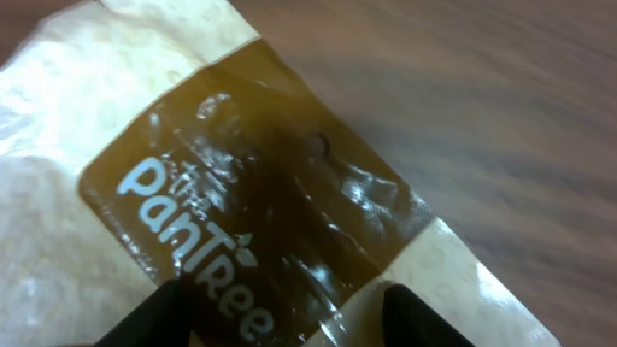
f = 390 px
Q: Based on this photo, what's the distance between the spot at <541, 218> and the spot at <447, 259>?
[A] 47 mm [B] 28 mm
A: B
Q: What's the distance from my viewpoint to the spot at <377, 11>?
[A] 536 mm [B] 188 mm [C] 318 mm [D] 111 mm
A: D
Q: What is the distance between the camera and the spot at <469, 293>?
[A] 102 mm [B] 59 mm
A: A
